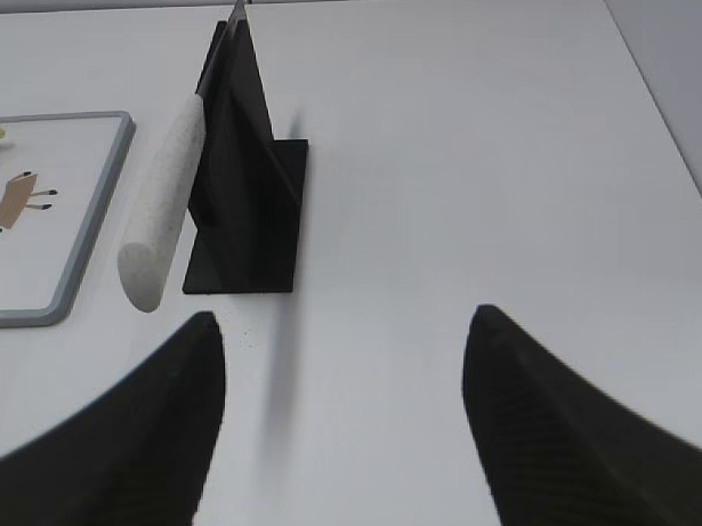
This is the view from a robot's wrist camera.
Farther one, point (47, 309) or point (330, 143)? Point (330, 143).
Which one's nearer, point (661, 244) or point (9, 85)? Point (661, 244).
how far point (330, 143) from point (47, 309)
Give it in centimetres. 25.9 centimetres.
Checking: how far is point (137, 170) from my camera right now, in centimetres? 48.7 centimetres.
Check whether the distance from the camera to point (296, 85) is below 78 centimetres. Yes.
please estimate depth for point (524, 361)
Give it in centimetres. 9.5 centimetres.
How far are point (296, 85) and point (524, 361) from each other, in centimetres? 49.8 centimetres.
